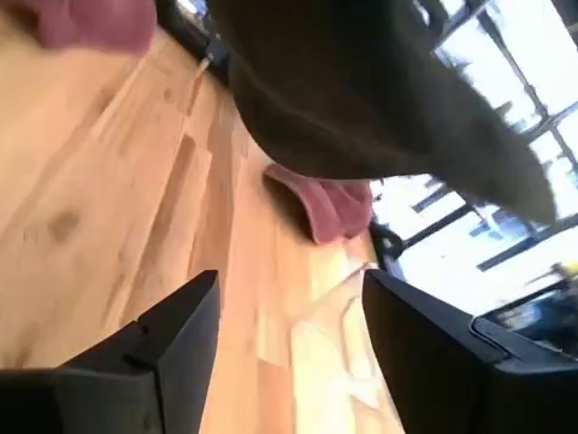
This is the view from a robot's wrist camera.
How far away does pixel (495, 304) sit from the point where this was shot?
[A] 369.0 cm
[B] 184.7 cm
A
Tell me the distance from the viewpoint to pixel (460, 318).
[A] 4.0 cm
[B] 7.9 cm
B
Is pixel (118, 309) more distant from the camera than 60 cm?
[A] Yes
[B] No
B
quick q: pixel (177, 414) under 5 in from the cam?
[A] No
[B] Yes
B
